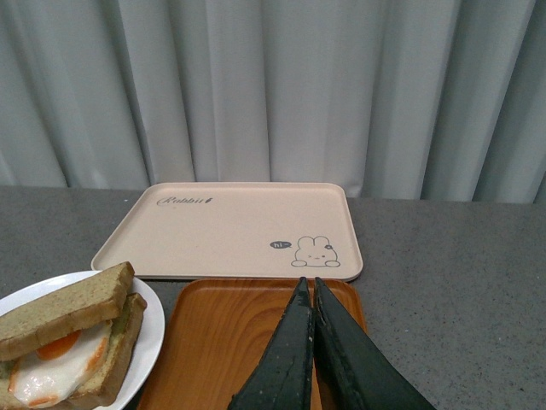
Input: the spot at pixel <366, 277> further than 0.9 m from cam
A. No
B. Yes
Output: A
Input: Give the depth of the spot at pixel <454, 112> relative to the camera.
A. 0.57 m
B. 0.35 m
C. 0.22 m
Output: A
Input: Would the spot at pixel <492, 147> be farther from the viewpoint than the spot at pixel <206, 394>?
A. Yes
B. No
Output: A
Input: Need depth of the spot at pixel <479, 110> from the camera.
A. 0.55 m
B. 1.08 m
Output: A
